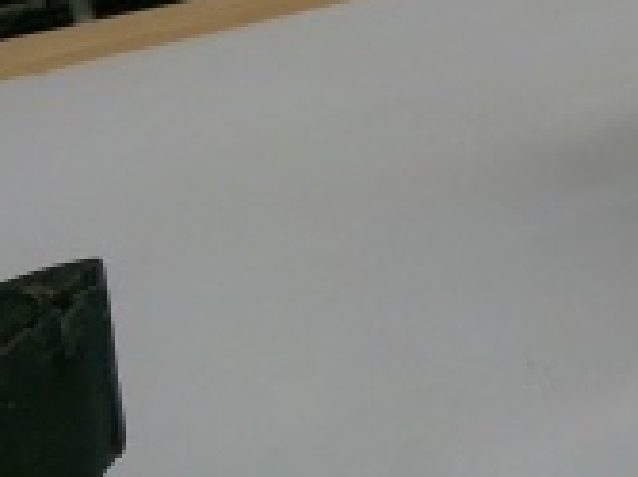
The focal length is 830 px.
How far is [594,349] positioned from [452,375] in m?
0.041

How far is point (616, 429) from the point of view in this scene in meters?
0.198

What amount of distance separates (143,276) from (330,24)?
0.630 ft

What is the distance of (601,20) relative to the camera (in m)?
0.392

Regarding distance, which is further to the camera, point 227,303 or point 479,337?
point 227,303

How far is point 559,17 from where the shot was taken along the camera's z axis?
1.307 feet

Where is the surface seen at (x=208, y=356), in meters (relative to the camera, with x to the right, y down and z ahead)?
(-0.029, 0.033, 0.235)

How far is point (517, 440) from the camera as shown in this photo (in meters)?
0.199

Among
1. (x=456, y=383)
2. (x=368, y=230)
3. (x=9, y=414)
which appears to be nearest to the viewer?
(x=9, y=414)

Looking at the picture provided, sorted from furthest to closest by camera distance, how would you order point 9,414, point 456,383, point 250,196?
point 250,196, point 456,383, point 9,414

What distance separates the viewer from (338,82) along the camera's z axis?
36.1cm

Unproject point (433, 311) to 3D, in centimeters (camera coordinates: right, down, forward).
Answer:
(3.4, 2.1, 24.0)

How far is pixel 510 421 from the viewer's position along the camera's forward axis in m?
0.204

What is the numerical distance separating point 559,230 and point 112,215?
15.0 cm

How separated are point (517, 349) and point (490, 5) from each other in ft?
0.801

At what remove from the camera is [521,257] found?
0.255 metres

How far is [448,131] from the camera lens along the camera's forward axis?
0.319 meters

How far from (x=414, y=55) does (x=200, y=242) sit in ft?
0.502

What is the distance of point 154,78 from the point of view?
377 mm

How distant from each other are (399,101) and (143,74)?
11.5cm

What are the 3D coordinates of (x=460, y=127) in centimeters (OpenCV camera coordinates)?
(5.6, -4.3, 32.2)

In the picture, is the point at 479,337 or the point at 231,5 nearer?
the point at 479,337
